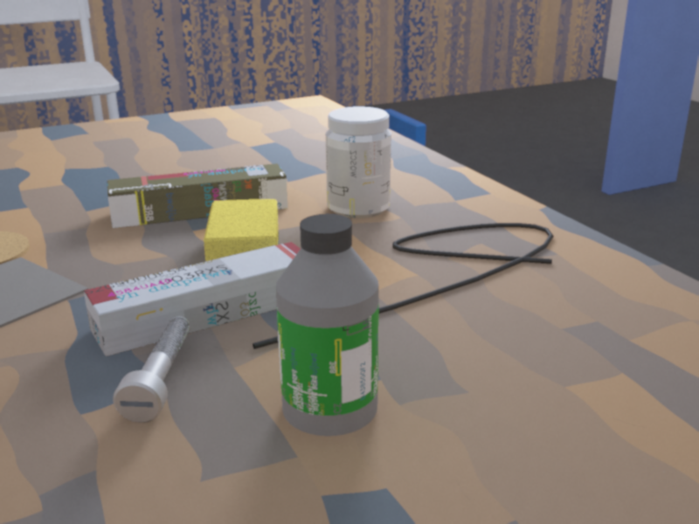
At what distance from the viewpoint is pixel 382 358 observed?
541mm

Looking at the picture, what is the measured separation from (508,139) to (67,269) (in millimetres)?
2878

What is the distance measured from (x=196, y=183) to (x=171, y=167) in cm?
18.9

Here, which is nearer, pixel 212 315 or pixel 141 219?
pixel 212 315

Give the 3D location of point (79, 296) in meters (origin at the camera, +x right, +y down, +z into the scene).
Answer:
(-0.223, 0.029, 0.631)

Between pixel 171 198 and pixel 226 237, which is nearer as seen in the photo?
pixel 226 237

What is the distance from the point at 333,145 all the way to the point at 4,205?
1.209 feet

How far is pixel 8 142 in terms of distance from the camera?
1051 mm

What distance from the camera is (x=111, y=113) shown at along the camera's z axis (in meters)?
2.290

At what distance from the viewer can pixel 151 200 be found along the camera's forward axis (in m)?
0.765

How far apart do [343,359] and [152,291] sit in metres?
0.190

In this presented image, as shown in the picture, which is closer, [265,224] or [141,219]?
[265,224]

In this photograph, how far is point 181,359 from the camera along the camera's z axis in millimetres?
542

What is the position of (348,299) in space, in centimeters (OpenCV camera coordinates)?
(-0.1, 2.1, 42.8)

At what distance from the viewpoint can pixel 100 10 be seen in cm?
322.0

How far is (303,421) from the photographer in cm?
46.2

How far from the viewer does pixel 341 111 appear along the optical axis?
30.58 inches

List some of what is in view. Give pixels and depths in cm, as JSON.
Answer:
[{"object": "box", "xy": [190, 193], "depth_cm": 77.4}]
